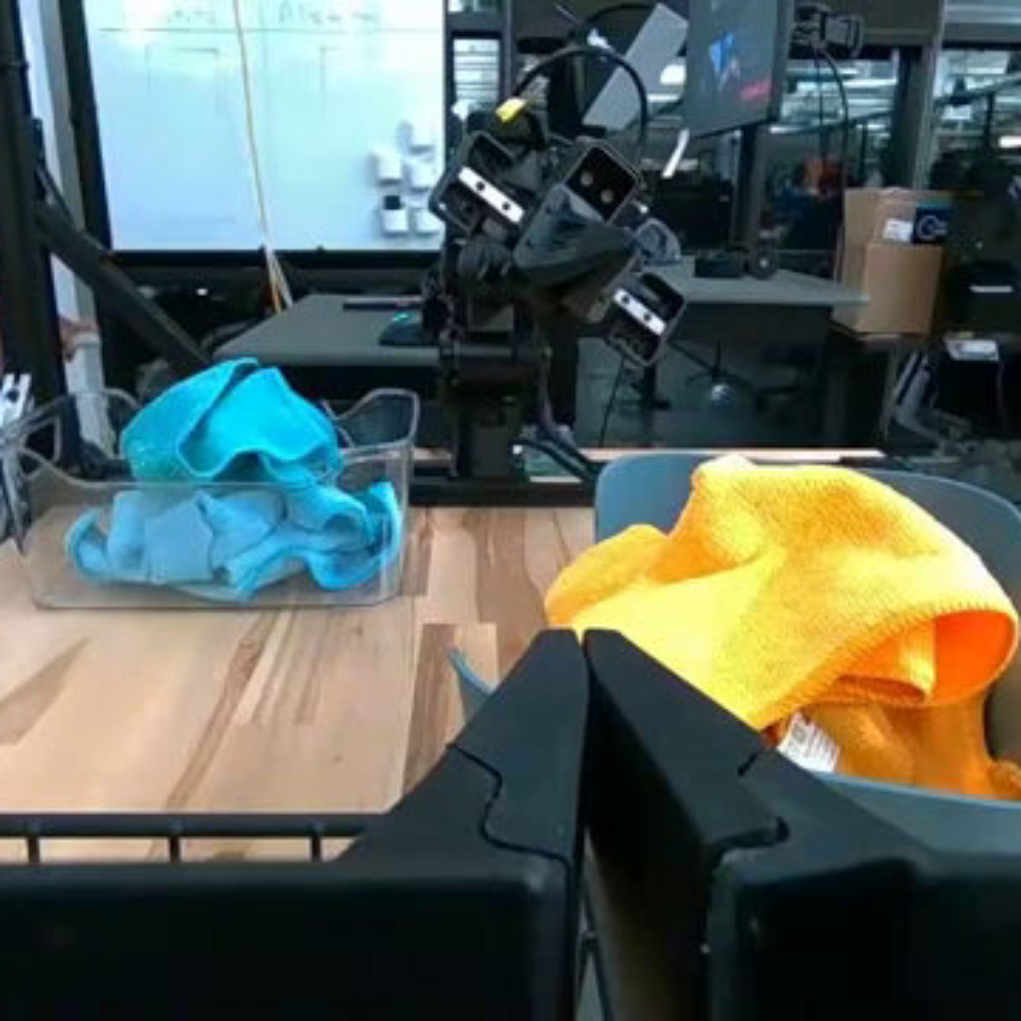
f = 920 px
Relative position in the image: is the blue towel seen at (231, 429) right or left of the orange-yellow towel seen at (809, 599)?
Left.
vertically in the picture, does the blue towel seen at (231, 429) go down or up to reach the orange-yellow towel seen at (809, 599)?
Down.
Would a robot that picked up the blue towel seen at (231, 429) and carried it to the orange-yellow towel seen at (809, 599) need to move it farther from the camera or closer to the camera?
Closer.
